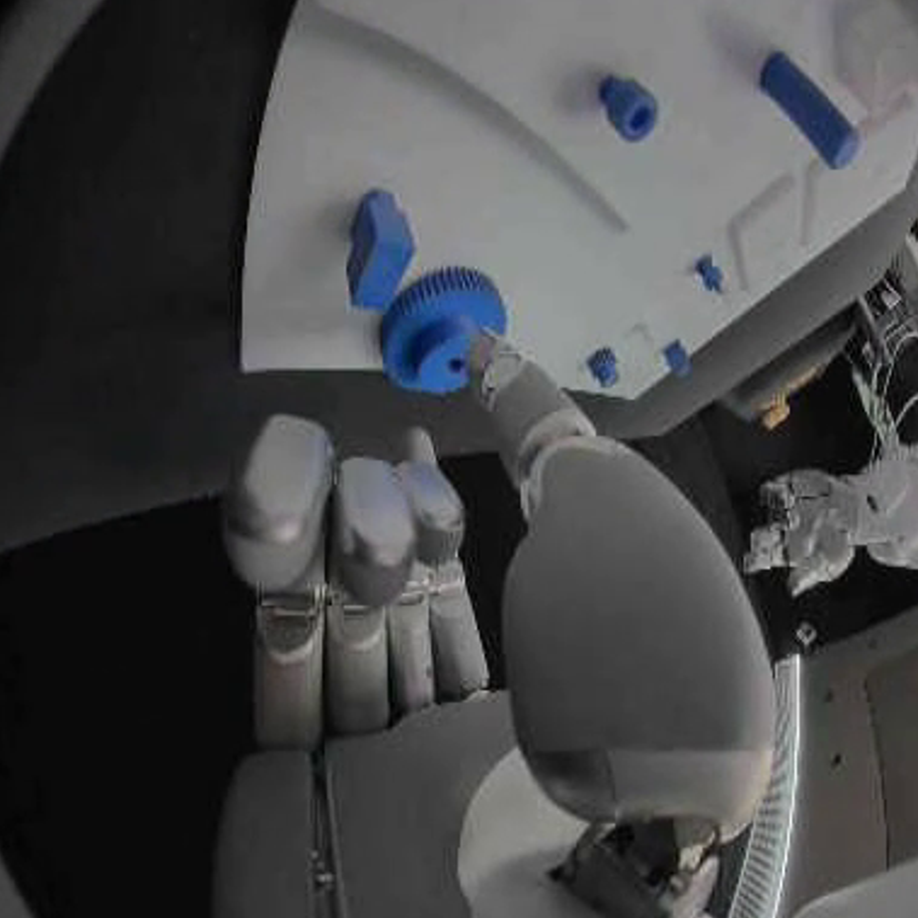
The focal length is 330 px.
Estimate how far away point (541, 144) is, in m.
0.084
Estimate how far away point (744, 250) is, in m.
0.150
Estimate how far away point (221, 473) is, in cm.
17.3
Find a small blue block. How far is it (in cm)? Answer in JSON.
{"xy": [381, 245], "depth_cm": 7.3}
